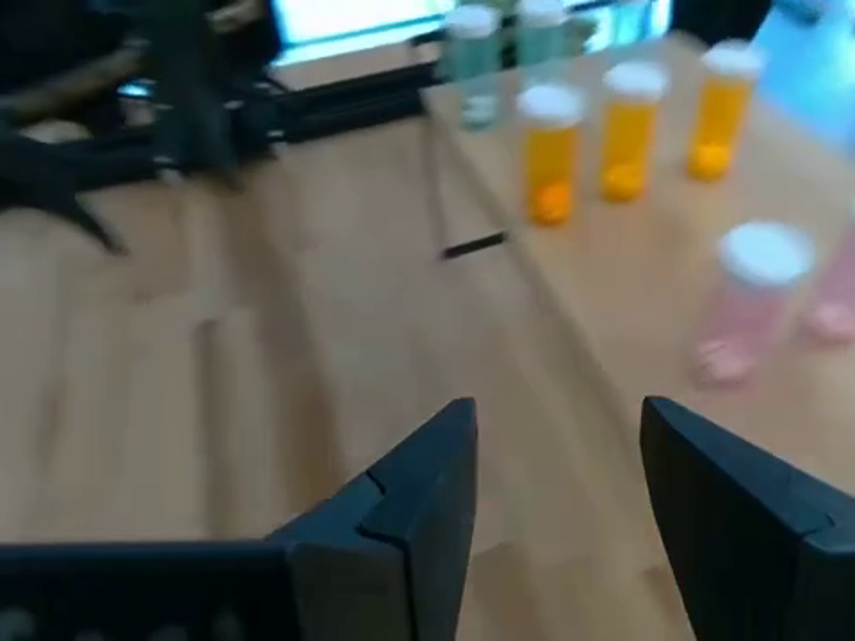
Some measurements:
Input: Is the white cap at pixel (765, 250) small enough across to fit a 5.7 centimetres opening? Answer yes or no.
Output: yes
Input: What is the distance between the camera and the white cap at pixel (765, 250)?
Output: 18.3 centimetres
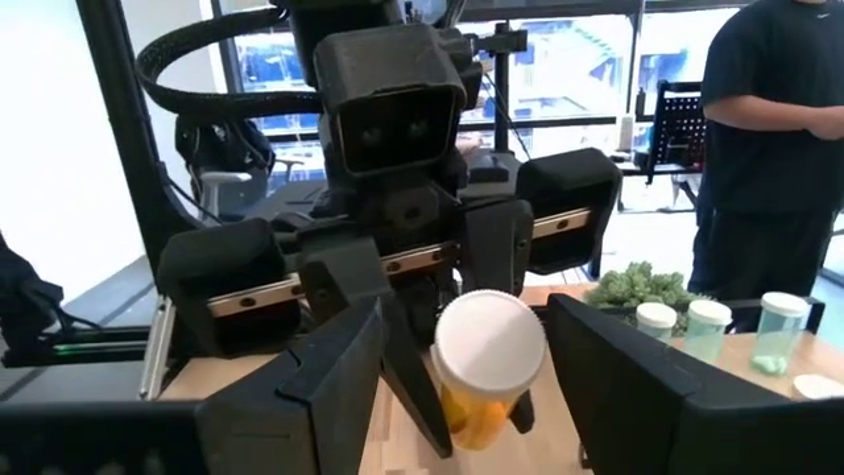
Input: What is the distance between the camera and the white cap at pixel (488, 355)?
Output: 10.4 centimetres
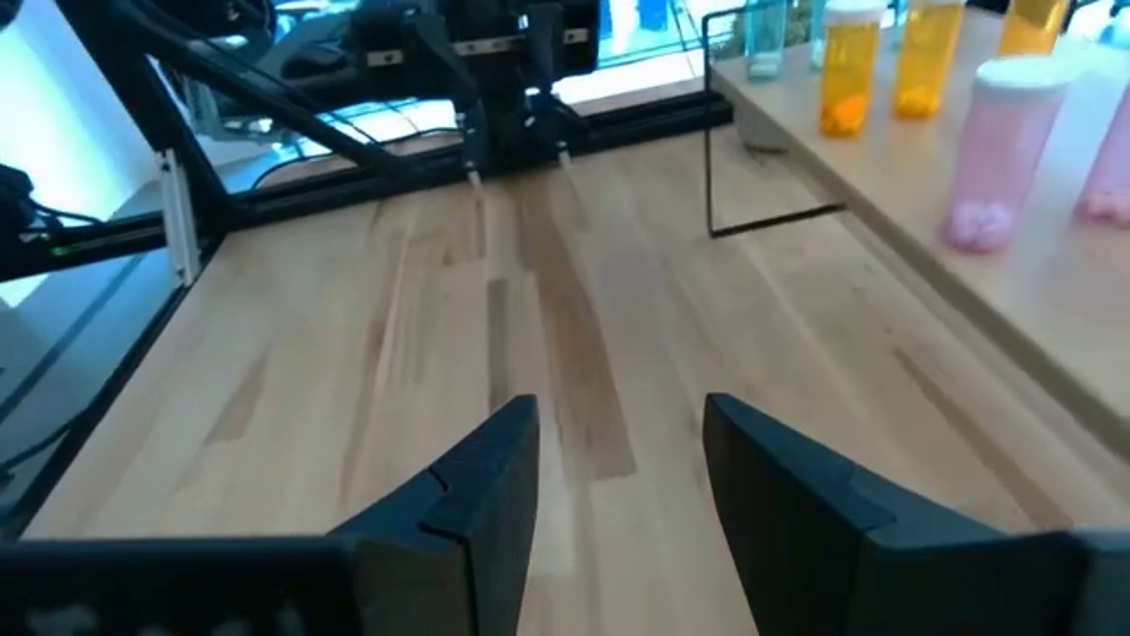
Input: What is the distance between the camera and the pink bottle at pixel (1021, 82)?
Output: 17.3 centimetres
